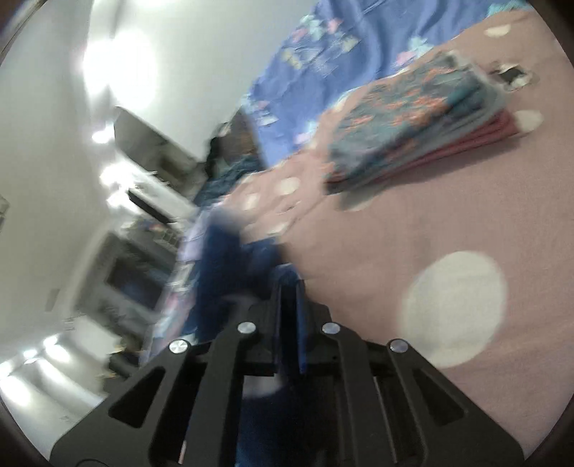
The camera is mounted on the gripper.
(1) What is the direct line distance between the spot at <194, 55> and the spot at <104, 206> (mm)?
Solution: 4171 mm
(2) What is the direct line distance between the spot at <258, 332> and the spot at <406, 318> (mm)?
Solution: 97 mm
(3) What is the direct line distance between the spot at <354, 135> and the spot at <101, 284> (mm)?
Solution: 5447 mm
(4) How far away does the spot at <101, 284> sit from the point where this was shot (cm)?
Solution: 347.1 cm
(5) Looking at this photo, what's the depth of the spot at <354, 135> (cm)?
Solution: 22.6 cm
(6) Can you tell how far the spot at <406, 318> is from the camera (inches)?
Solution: 4.6 in
